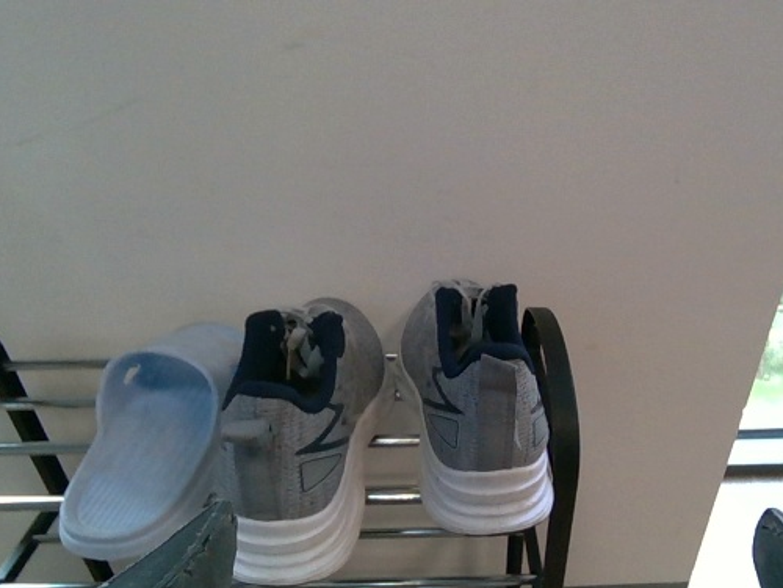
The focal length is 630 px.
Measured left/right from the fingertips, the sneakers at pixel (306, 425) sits 8.3 centimetres left.
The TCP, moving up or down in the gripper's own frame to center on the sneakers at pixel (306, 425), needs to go 11.7 centimetres down.
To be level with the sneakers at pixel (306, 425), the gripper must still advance 20.2 centimetres.
